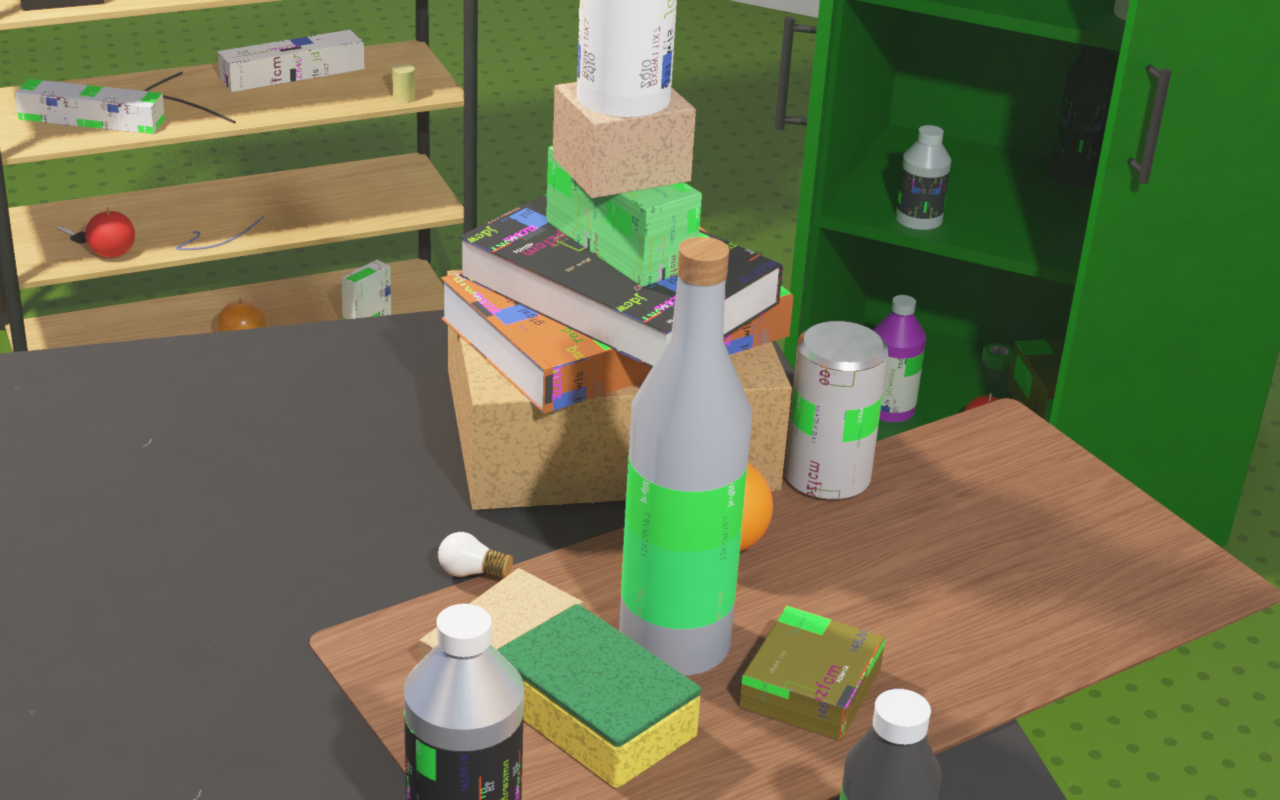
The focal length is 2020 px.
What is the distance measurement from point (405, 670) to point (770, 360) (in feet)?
1.206

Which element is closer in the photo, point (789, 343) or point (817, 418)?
point (817, 418)

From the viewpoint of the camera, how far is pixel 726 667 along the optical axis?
1.346 metres

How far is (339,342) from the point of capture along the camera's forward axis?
5.485 ft

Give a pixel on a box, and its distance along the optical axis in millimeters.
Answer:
(626,223), 1432 millimeters

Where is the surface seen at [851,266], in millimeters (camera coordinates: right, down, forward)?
(290, -183, 2770)

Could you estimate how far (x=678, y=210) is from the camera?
4.681ft

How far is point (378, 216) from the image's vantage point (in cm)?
276.1

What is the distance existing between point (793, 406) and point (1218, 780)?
3.074ft

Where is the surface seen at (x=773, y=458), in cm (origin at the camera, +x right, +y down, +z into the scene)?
(9.9, 4.3, 150.1)

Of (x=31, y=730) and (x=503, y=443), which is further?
(x=503, y=443)

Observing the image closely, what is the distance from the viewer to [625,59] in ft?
4.509

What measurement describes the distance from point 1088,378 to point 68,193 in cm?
167.6

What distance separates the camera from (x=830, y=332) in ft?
4.856

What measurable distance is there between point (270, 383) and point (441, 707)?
0.559m

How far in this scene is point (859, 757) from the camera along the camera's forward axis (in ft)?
3.658

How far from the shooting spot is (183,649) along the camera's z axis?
52.71 inches

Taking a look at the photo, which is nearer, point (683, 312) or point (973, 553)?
point (683, 312)

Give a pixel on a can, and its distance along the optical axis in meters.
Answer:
(835, 410), 1.463 meters
